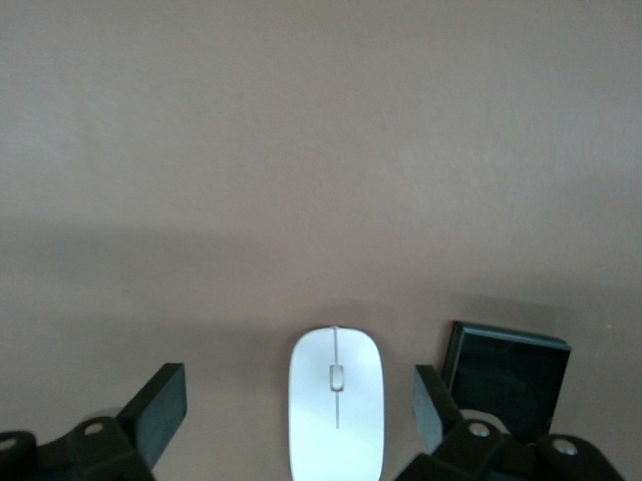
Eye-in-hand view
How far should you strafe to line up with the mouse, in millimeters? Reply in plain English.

Something like 17 millimetres right.

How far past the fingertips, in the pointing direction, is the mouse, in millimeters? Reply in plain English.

68 millimetres along the approach axis.

